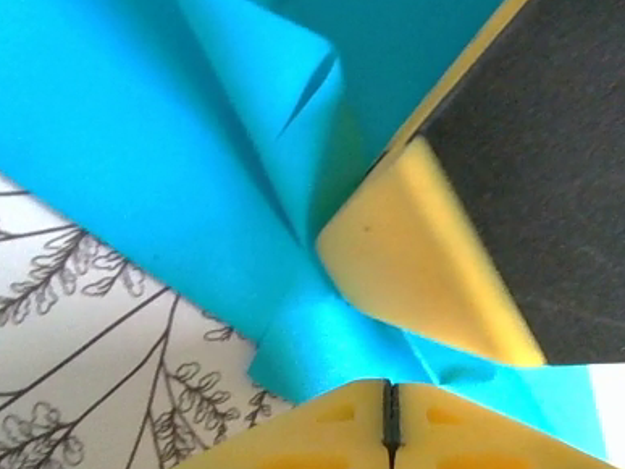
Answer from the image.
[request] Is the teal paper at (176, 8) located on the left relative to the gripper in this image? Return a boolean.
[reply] True
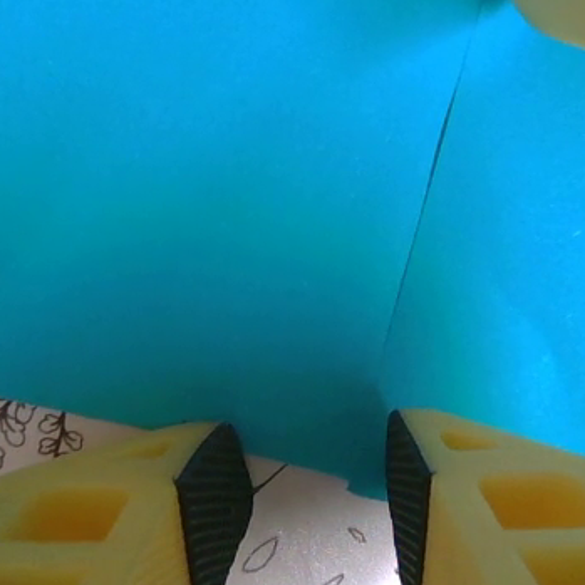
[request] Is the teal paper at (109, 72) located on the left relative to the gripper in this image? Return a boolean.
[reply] True
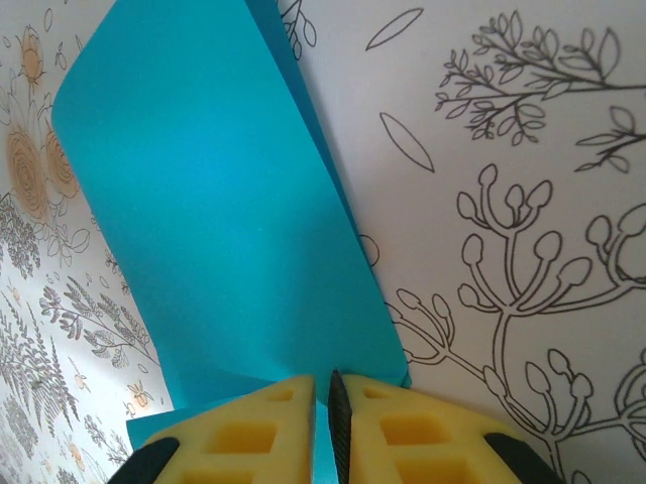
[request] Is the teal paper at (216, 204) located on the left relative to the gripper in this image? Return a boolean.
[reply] True
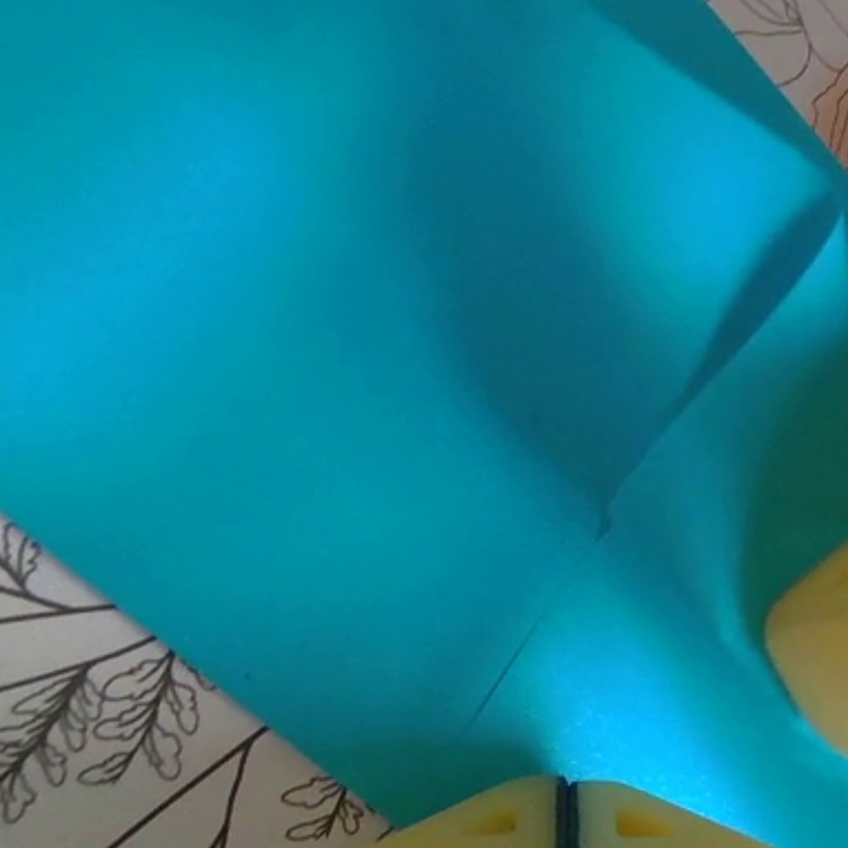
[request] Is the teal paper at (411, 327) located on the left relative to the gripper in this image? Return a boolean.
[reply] True
